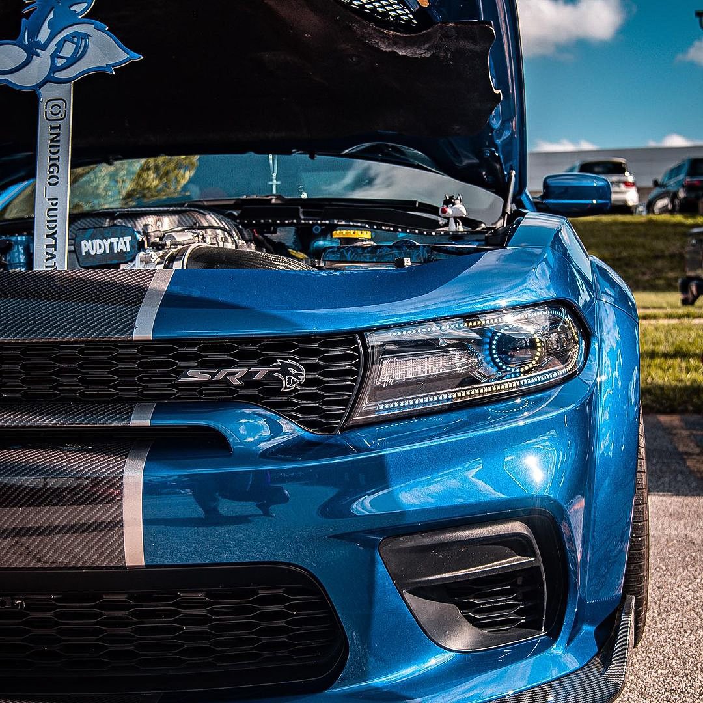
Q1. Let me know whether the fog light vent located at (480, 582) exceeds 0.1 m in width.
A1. Yes.

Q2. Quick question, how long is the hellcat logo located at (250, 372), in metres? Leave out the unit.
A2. 0.2

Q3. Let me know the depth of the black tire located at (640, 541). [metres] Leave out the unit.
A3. 1.9

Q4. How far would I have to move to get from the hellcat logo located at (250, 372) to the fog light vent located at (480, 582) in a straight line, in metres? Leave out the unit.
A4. 0.5

